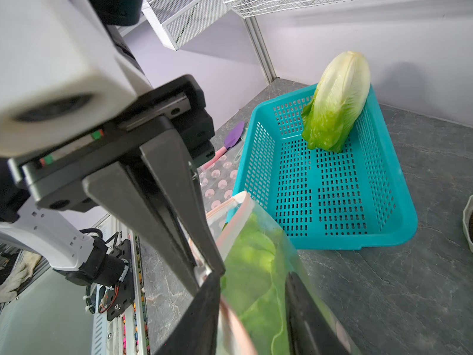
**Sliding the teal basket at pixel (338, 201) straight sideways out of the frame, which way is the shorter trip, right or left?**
right

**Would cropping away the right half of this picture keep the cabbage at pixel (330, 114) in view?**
no

